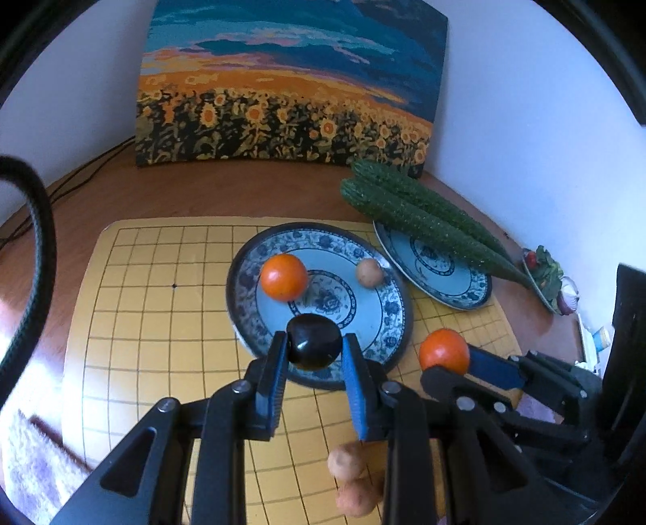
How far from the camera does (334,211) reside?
0.281 meters

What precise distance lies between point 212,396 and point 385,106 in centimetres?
43.1

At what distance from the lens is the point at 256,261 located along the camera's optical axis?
0.193 m

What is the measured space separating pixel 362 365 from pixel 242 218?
0.189 metres

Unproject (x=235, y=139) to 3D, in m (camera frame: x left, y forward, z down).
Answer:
(0.102, 0.285, -0.181)

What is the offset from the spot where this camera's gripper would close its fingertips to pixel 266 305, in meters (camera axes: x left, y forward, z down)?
(0.032, 0.045, -0.013)

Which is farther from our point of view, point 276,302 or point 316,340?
point 276,302

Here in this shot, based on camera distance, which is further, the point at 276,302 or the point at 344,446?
the point at 276,302

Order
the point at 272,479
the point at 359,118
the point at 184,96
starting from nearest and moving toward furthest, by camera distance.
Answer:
the point at 272,479 < the point at 184,96 < the point at 359,118

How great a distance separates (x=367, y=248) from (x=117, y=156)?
15.03 inches

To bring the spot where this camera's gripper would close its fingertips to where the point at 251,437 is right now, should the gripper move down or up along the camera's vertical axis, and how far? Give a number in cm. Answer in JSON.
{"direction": "down", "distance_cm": 1.8}

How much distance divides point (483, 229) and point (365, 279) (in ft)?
0.650

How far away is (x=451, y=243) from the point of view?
233 millimetres

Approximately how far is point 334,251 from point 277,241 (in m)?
0.053

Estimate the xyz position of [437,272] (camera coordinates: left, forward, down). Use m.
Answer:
(-0.141, 0.252, -0.003)

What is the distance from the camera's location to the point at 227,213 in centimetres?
23.7

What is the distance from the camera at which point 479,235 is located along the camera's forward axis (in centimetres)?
25.8

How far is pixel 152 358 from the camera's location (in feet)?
0.434

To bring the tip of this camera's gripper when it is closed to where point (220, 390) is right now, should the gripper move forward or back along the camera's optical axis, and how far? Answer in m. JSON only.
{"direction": "back", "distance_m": 0.056}

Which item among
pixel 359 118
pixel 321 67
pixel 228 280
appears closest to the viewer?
pixel 228 280

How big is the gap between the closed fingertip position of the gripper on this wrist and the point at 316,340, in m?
0.021

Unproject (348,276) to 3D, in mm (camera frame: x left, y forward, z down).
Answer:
(-32, 214, 1)

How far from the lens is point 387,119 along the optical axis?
33.8cm

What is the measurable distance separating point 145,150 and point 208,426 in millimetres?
337

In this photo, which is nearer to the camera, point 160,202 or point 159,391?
point 159,391

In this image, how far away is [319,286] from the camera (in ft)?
0.657

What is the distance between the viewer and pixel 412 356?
18.6cm
